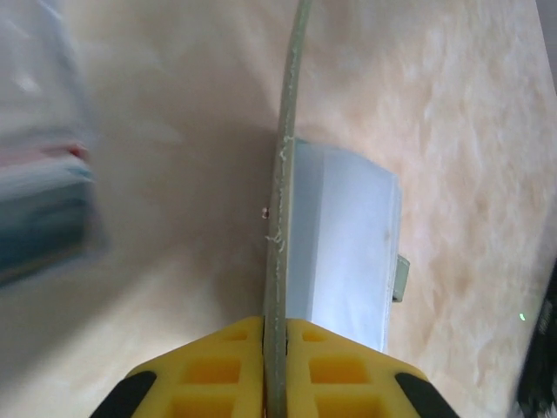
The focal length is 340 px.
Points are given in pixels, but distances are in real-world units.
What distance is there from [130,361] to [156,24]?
0.117 m

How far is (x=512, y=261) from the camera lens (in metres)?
0.326

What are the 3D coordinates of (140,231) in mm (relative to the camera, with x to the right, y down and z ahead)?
(-45, 7, 116)

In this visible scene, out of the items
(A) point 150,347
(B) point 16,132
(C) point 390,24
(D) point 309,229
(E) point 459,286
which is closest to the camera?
(B) point 16,132

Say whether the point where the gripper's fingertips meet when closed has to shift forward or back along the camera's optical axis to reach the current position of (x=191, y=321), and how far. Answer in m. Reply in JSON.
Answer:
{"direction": "forward", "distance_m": 0.033}

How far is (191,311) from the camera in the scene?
4.97 inches

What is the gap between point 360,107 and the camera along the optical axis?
189 millimetres

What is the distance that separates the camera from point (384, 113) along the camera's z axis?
20.3 cm

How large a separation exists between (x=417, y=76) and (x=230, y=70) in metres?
0.148

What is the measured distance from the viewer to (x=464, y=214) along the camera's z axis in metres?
0.265

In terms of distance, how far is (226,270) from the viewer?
13.6cm

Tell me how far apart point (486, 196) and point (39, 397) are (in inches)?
12.70

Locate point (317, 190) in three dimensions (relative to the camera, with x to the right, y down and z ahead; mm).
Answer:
(18, -9, 142)

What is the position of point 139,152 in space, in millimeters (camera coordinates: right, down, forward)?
(-45, -20, 116)

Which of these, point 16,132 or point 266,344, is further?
point 16,132

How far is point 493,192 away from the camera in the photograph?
30.0 cm

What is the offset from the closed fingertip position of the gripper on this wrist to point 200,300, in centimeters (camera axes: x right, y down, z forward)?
(-2.8, -0.1, 3.5)

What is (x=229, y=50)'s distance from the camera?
0.139 meters

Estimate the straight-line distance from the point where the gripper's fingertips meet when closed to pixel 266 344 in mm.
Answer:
25

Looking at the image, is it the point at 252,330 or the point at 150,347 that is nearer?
the point at 252,330

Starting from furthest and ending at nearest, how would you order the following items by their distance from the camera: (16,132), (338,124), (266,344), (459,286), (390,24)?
(459,286), (390,24), (338,124), (16,132), (266,344)

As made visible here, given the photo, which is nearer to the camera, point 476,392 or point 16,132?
point 16,132

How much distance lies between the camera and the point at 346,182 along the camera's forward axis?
152 mm

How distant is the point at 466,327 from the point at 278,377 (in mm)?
256

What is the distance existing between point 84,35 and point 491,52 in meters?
0.337

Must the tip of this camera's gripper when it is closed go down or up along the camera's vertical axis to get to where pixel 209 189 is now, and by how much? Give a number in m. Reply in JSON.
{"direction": "up", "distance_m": 0.043}
